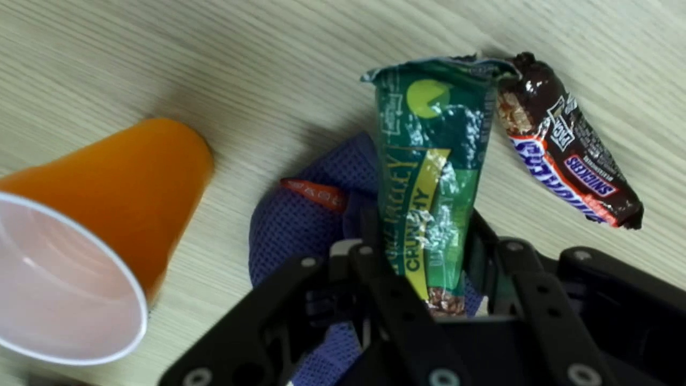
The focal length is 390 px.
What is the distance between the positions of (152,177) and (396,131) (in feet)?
0.41

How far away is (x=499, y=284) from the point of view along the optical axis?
0.12 m

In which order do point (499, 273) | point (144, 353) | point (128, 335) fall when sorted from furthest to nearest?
point (144, 353)
point (128, 335)
point (499, 273)

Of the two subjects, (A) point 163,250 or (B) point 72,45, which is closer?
(A) point 163,250

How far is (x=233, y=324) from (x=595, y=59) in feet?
0.72

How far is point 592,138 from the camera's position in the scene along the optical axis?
0.721 ft

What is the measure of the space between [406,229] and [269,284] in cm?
5.7

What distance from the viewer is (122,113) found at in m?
0.24

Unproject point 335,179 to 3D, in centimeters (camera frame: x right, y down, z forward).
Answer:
(-0.7, -0.5, 22.5)

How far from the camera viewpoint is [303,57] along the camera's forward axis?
0.717ft

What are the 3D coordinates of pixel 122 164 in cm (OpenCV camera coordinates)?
(-10.3, -1.1, 18.1)

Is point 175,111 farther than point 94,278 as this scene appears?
Yes

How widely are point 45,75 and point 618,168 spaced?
342 millimetres

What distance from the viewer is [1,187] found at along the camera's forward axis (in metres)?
0.14

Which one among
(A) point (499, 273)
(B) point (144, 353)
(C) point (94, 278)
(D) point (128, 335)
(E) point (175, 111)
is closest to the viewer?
(A) point (499, 273)

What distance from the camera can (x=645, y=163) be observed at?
23.6 cm

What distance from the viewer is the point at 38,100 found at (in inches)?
9.64

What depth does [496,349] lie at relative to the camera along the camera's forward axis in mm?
85

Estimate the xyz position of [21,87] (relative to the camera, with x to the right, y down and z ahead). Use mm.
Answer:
(-201, -63, 241)

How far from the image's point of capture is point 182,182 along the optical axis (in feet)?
0.69

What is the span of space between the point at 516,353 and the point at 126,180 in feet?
0.54

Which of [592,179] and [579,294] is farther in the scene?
[592,179]

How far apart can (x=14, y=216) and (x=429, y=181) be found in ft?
0.62
